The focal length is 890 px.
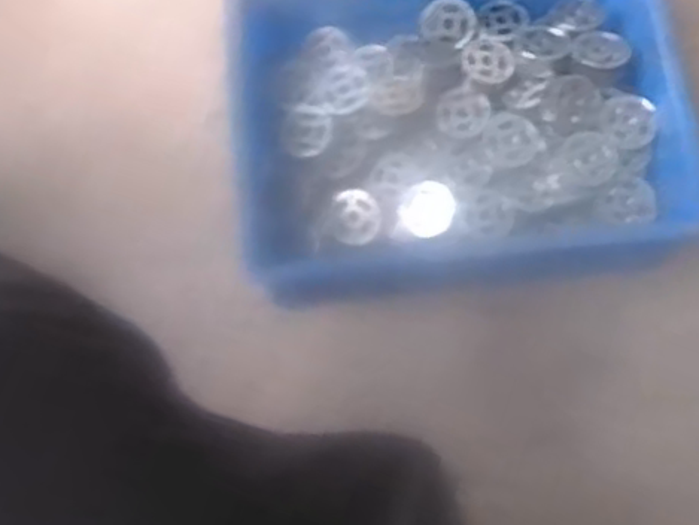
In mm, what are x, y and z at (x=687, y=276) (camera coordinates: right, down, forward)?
(303, 12, 810)

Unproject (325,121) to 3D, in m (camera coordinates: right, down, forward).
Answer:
(-0.023, -0.134, 0.835)

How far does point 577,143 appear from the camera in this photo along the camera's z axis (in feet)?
2.651

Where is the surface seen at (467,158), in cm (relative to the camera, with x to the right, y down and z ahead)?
(11.0, -9.7, 83.2)

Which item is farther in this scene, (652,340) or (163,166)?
(163,166)

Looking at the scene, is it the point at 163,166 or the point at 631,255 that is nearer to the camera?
the point at 631,255

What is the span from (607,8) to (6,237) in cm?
64.5

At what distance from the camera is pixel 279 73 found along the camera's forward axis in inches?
33.06

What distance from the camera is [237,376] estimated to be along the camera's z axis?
33.86 inches

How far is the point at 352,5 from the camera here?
2.704 feet

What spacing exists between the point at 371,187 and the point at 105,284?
0.945ft

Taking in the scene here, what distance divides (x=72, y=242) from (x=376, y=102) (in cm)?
34.1

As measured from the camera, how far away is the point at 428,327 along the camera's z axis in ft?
2.796

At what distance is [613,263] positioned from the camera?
815 millimetres

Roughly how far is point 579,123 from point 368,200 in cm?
20.5

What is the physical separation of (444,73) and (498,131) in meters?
0.074

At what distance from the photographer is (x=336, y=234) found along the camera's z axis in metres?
0.847

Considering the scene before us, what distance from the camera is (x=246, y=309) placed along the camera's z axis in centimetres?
86.9

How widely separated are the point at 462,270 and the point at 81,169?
0.401m

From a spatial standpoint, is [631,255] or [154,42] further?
[154,42]

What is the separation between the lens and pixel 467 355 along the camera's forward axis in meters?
0.845
